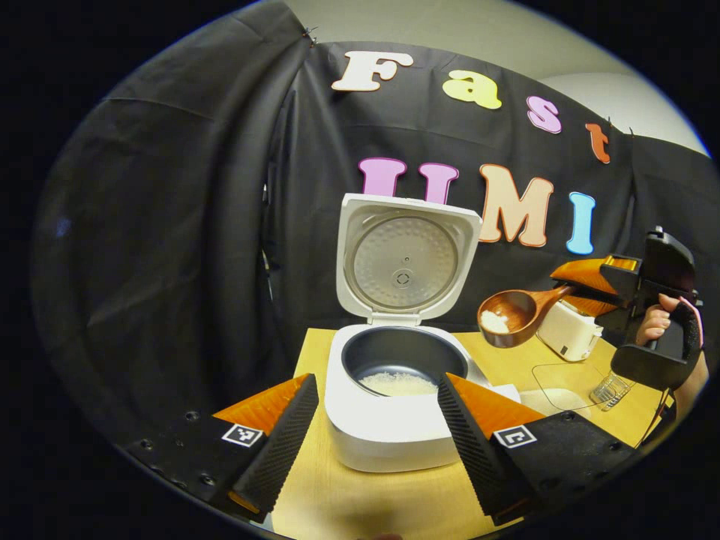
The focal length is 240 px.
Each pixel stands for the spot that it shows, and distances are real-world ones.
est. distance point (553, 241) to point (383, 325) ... 743 mm.
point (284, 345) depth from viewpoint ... 732 mm.
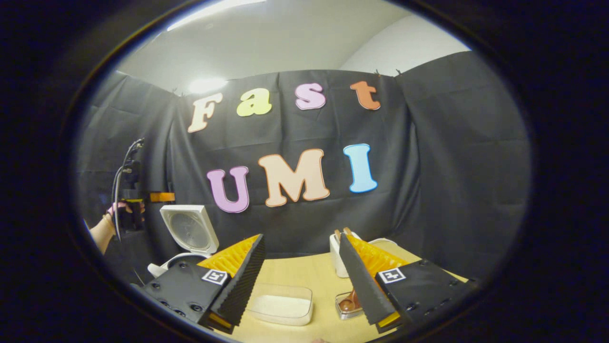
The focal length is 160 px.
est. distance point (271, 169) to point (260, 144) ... 171 mm.
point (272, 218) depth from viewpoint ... 789 mm.
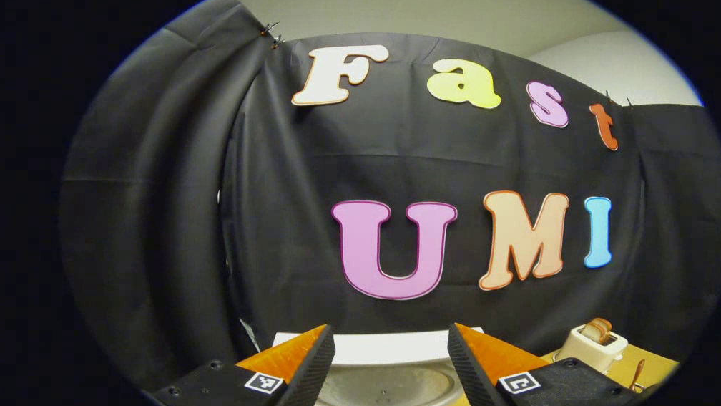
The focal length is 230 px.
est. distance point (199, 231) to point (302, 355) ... 439 mm.
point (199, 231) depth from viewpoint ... 396 mm.
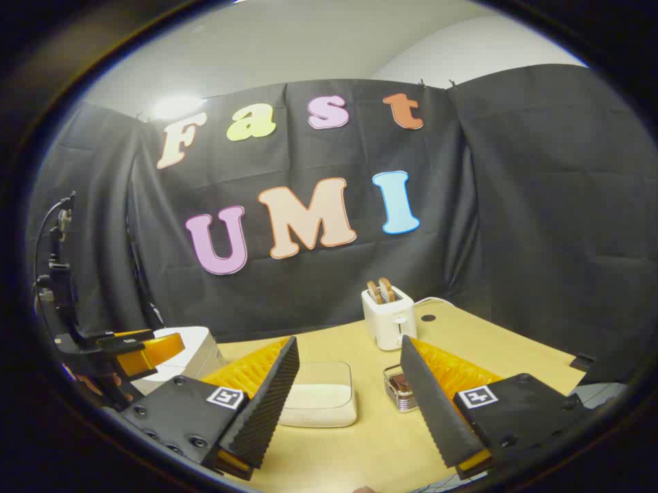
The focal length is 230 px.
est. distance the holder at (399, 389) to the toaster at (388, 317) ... 65 mm.
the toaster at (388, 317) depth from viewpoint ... 143 mm.
